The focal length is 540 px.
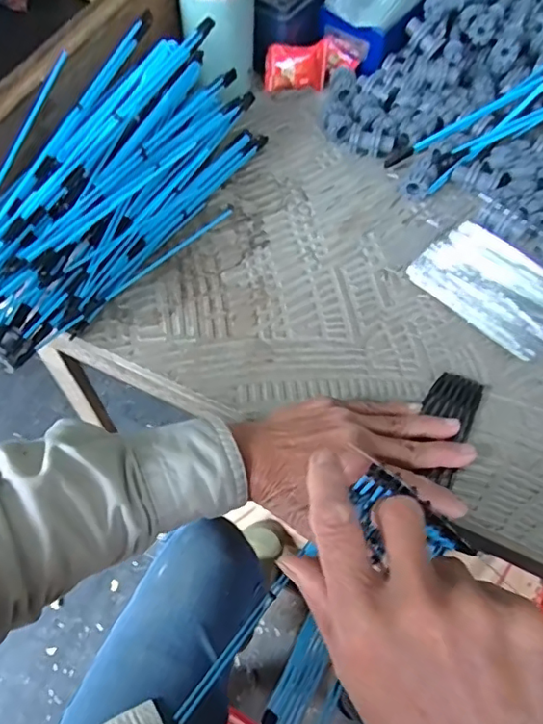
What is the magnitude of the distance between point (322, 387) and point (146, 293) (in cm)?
15.8

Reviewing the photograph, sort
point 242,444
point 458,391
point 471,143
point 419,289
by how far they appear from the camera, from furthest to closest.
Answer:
point 471,143, point 419,289, point 458,391, point 242,444

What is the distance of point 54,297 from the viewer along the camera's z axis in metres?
0.385

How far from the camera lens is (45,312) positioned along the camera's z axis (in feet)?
1.256

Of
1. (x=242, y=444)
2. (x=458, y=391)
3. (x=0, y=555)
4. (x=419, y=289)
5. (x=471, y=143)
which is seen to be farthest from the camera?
(x=471, y=143)

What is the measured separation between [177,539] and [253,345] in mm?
246

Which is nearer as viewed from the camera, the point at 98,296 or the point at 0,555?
the point at 0,555

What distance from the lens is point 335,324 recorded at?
428 millimetres

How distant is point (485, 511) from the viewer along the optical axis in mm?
351

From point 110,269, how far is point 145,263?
0.034 m

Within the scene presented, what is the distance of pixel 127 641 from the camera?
0.470 metres

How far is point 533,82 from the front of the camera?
0.533 m

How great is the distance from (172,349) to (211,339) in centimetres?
3.0

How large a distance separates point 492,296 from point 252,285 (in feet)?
0.609

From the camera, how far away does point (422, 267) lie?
1.500ft

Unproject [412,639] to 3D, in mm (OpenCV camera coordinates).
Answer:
(49, 98, 183)

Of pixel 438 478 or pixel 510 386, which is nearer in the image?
pixel 438 478

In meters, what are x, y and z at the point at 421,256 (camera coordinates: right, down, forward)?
(0.119, -0.081, 0.463)

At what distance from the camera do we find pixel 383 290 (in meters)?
0.447

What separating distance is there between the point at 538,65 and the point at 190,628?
60.7cm

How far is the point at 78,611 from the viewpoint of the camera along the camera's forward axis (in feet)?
3.187

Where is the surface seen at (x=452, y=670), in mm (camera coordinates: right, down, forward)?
(62, 107, 179)
